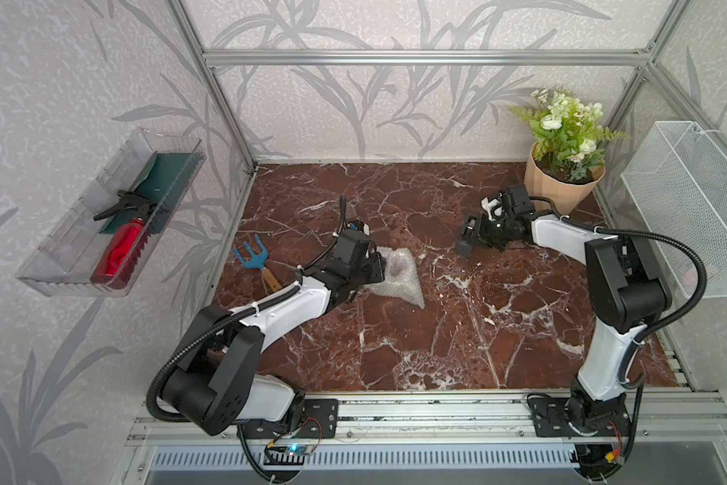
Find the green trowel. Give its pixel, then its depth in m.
(160, 190), 0.727 m
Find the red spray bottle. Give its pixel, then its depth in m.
(116, 262), 0.573 m
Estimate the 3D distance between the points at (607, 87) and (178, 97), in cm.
117.5
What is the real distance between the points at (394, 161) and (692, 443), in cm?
101.9
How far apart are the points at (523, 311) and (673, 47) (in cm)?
76.5
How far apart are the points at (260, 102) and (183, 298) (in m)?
0.581
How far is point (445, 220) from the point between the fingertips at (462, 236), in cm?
11.0
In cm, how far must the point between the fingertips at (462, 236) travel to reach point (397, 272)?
21.0
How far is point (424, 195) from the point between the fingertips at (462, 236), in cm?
21.9
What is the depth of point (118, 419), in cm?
71.1
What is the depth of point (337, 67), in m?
1.006
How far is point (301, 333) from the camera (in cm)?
87.0
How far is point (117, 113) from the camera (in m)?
0.709
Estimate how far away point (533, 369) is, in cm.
81.7
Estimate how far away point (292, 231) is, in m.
1.059
